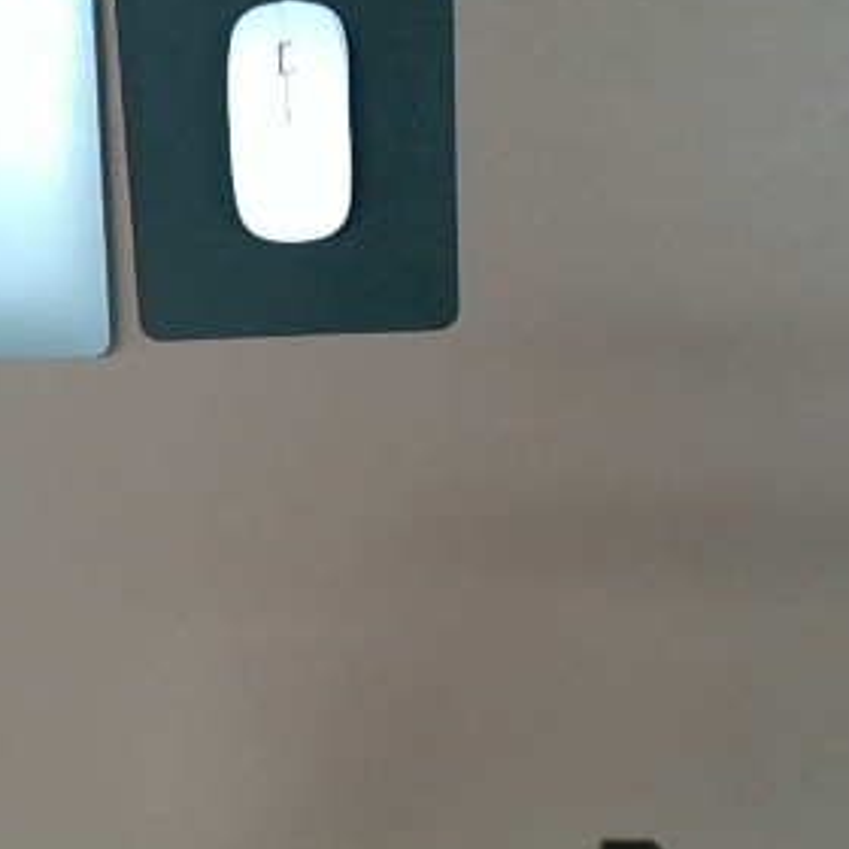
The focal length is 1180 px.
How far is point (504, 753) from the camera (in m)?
0.656
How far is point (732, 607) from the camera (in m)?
0.634
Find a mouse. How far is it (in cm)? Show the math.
Pixel: (292, 162)
Endpoints: (289, 1), (289, 241)
Apparent size = 241 - 1 = 240 px
True size: about 11.1 cm
Depth = focal length * true size / apparent size = 1180 * 11.1 / 240 = 54.6 cm
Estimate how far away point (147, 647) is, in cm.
64.4
